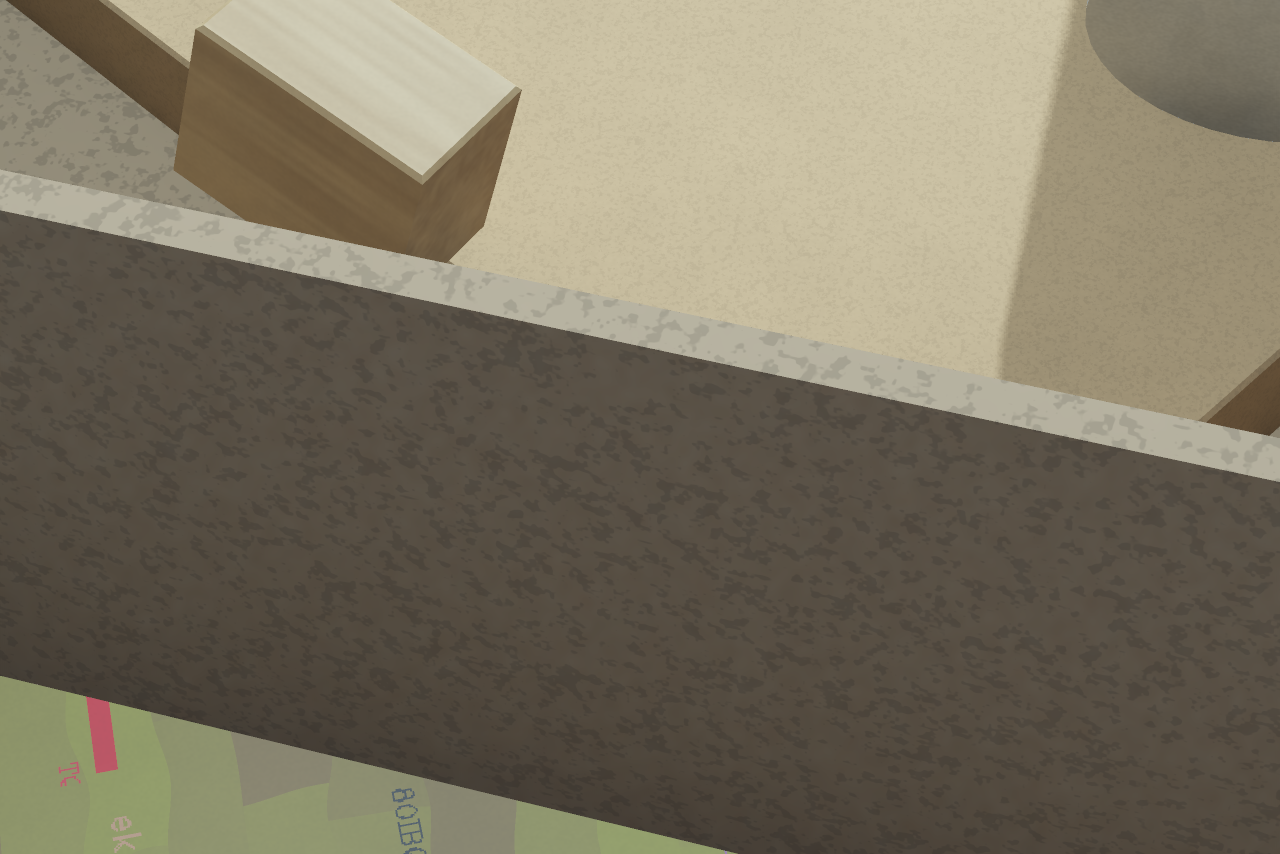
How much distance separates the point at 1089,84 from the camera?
0.59 meters

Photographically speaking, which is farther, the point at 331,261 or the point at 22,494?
the point at 22,494

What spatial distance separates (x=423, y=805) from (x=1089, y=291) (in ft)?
0.46

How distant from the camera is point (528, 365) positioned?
17.61 inches

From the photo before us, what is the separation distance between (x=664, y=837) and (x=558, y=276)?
9.9cm

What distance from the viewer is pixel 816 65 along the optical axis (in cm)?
59.7

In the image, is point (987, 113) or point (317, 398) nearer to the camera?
point (317, 398)

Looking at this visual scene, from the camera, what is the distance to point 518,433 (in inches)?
18.09

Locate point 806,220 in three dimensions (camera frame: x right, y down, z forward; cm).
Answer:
(2.8, -3.5, 57.5)

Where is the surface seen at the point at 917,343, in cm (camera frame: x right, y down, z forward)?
(4.6, -1.4, 55.7)

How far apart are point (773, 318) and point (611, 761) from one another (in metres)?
0.09

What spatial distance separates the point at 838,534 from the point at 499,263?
13.2 centimetres

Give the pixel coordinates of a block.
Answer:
[344, 124]

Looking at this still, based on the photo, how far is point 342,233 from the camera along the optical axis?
54.1 cm

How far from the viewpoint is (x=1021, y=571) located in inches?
17.75

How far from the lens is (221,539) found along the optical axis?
502 mm

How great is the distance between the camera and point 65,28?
63.2cm
